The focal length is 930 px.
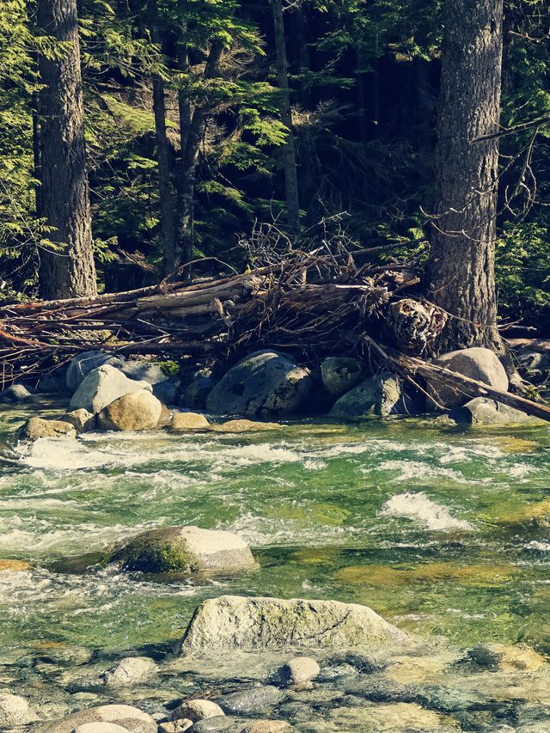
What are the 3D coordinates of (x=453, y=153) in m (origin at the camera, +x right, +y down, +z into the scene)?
(2.38, -2.85, 12.45)

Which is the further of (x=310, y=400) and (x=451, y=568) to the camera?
(x=310, y=400)

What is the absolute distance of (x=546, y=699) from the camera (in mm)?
4285

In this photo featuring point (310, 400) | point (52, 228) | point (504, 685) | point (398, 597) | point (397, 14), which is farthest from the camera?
point (397, 14)

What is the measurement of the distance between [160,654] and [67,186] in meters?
11.8

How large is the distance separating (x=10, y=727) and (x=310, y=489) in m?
4.53

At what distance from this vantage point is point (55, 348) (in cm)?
1387

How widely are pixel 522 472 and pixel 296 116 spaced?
12983 mm

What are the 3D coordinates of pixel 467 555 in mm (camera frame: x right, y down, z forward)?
(1346, 1319, 6500)

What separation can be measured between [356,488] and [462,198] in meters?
5.54

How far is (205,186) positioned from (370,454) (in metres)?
11.1

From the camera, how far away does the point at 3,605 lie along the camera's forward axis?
18.7ft

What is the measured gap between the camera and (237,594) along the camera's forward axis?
19.1 feet

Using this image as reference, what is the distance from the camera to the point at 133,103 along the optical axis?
2070cm

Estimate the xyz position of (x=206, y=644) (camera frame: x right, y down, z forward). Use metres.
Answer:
(-0.37, 1.49, 4.99)

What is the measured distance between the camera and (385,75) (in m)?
23.4

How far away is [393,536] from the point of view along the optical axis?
7039mm

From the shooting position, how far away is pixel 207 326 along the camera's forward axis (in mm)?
13523

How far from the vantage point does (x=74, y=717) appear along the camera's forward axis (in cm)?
409

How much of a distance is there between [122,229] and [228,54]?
4231 millimetres

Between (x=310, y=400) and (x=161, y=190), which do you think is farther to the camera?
(x=161, y=190)

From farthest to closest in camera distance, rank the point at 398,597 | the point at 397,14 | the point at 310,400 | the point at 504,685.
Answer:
the point at 397,14
the point at 310,400
the point at 398,597
the point at 504,685

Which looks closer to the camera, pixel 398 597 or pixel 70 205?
pixel 398 597
